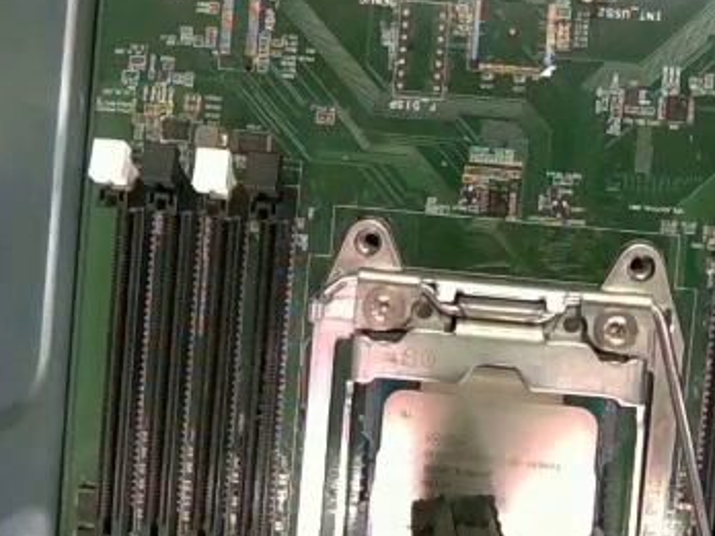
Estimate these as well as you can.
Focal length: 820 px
Q1. At what distance from the camera does the cpu near (x=490, y=463) appear?
A1. 16.3cm

Q2. Looking at this photo, what's the depth of the motherboard near (x=572, y=101)?
A2. 16.2cm

Q3. what's the real distance the motherboard near (x=572, y=101) to the cpu near (x=490, y=463)
A3. 7.4cm

Q4. distance from the point at (x=282, y=142) to the point at (x=697, y=228)?
A4. 8.7cm

Q5. Quick one: depth of the point at (x=697, y=228)?
A5. 16.2cm

Q6. Determine the distance from the point at (x=674, y=528) to the point at (x=487, y=403).
A6. 4.7cm

